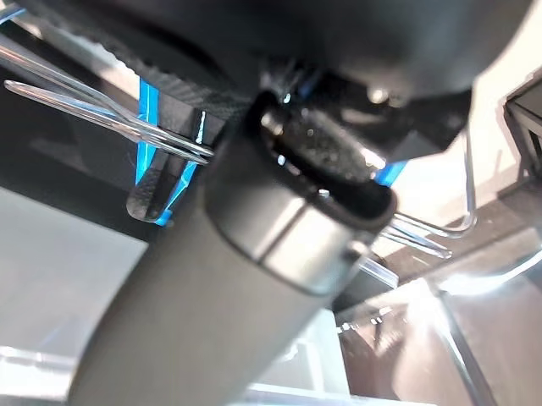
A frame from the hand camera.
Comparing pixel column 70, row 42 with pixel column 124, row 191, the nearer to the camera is pixel column 70, row 42.
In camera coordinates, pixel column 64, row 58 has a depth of 466 mm.
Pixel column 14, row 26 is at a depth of 418 mm.
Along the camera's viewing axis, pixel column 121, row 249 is 650 mm out.
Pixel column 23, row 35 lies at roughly 422 mm from the camera.
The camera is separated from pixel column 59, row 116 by 449 mm.
